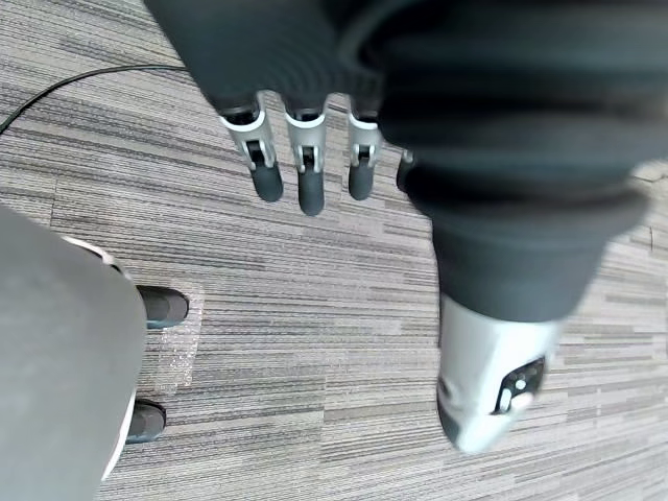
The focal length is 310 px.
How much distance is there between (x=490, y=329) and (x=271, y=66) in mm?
81

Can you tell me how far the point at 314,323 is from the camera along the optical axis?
0.637 metres

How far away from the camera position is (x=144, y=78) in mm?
534

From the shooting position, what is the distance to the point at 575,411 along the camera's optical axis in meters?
1.000

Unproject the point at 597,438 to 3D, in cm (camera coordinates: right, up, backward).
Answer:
(84.3, -59.4, -105.0)

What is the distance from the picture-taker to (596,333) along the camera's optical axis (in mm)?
1085

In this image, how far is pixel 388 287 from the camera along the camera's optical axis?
28.16 inches

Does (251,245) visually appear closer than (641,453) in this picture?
Yes

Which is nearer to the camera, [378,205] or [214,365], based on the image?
[214,365]

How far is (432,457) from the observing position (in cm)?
74.2

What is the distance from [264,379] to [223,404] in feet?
0.256

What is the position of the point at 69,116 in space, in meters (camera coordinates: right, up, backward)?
(-0.422, 0.221, -0.487)

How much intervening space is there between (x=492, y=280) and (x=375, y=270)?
2.086ft

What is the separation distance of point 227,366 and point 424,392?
45.1 centimetres

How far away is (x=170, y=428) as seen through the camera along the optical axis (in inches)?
20.74

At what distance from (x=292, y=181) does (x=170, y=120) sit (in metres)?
0.229

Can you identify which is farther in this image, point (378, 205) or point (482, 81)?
point (378, 205)

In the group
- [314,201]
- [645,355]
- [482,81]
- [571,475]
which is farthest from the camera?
[645,355]

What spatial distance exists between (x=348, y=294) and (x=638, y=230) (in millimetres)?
1322

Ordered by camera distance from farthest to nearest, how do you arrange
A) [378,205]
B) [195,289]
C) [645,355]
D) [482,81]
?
1. [645,355]
2. [378,205]
3. [195,289]
4. [482,81]

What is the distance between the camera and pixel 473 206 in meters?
0.061

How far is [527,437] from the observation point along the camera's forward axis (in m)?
0.890

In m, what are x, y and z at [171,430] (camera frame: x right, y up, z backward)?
(-0.284, -0.283, -0.526)
